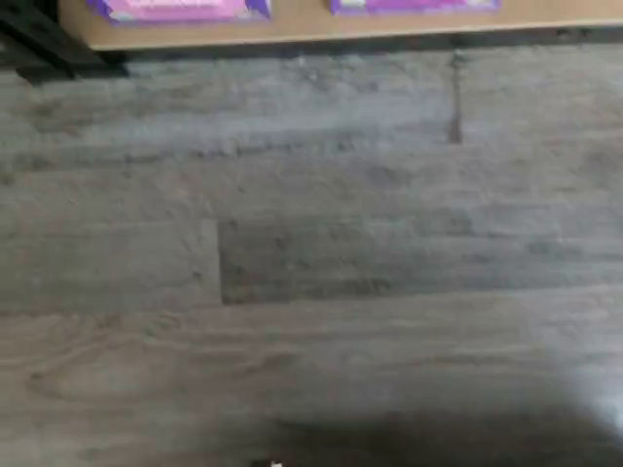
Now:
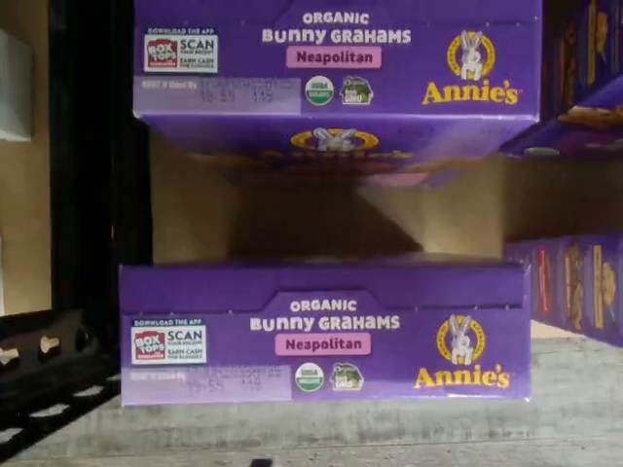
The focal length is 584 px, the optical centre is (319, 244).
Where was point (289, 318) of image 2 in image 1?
out of view
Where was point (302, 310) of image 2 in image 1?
out of view
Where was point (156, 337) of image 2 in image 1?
out of view
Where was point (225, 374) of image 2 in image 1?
out of view
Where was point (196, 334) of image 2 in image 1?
out of view
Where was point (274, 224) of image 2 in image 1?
out of view
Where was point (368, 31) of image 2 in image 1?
out of view
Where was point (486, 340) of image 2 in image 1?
out of view
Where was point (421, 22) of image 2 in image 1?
out of view
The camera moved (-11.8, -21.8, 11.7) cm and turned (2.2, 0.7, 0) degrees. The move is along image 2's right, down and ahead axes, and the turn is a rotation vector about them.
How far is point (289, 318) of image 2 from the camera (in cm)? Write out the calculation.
Same point in image 1: out of view, so can't triangulate
Depth by eye ≈ 19.3 cm
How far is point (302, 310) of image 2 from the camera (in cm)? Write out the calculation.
Same point in image 1: out of view, so can't triangulate
Depth by eye ≈ 19.3 cm
